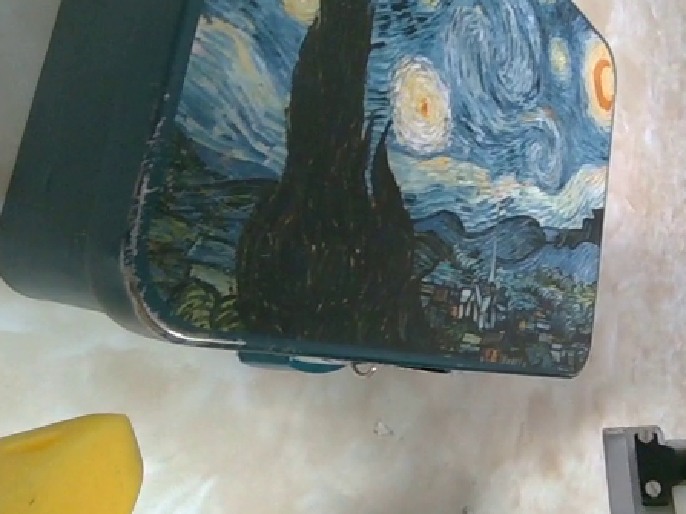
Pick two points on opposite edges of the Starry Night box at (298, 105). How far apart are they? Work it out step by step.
Real size ≈ 18.4 cm
Endpoints: (39, 81), (610, 134)
Apparent size = √((610 - 39)² + (134 - 81)²) = 573 px
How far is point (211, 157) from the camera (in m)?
0.102
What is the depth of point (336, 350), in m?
0.124
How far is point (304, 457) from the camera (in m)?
0.212
